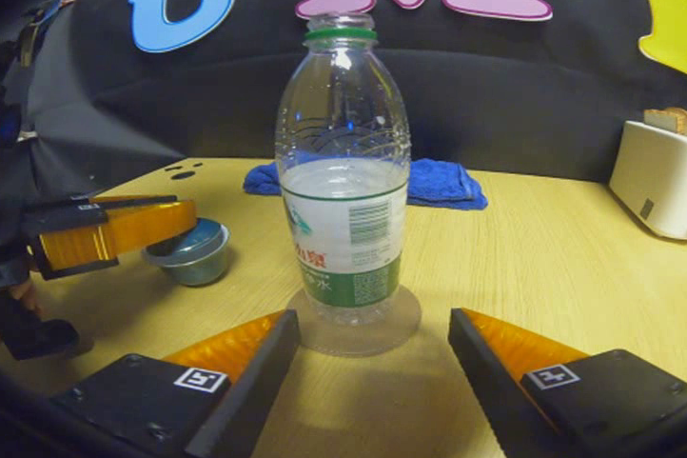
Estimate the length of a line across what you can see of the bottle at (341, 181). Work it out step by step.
Real size ≈ 6.4 cm
Endpoints: (280, 185), (409, 178)
Size in the image = √((409 − 280)² + (185 − 178)²) = 129 px
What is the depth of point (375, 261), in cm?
15.6
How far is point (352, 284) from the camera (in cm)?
16.1
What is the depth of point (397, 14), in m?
0.33
